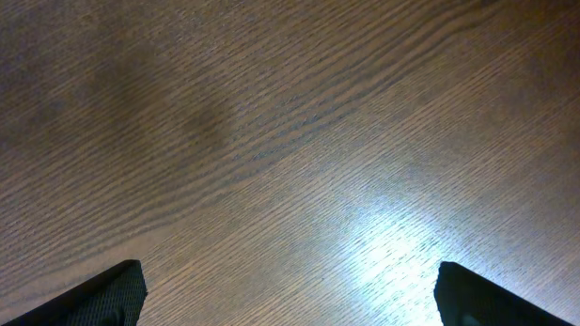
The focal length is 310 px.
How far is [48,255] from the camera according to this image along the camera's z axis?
0.16m

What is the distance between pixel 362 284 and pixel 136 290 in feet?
0.50

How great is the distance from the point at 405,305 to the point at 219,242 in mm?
135

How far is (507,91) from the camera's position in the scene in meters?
0.21

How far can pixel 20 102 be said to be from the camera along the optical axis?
0.509ft

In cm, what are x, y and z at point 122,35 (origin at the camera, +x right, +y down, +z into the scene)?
(-9.0, -6.8, 16.1)

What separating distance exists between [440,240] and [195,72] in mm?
192

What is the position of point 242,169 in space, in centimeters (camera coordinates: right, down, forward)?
(-2.8, 0.4, 18.0)

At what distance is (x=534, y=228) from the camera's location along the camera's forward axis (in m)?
0.23

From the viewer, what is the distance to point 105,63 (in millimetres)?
161

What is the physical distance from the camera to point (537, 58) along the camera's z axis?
0.21 m

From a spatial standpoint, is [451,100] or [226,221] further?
[451,100]

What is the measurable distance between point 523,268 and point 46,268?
31.4 centimetres

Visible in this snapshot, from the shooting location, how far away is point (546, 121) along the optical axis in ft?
0.71

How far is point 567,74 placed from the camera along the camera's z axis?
217 millimetres

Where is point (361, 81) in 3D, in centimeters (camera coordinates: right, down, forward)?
(4.4, -5.0, 18.9)

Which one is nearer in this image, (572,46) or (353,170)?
(353,170)

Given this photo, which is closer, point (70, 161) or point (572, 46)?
point (70, 161)

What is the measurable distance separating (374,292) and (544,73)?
19.3cm

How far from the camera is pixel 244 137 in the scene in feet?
0.58

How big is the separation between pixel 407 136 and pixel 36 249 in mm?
226
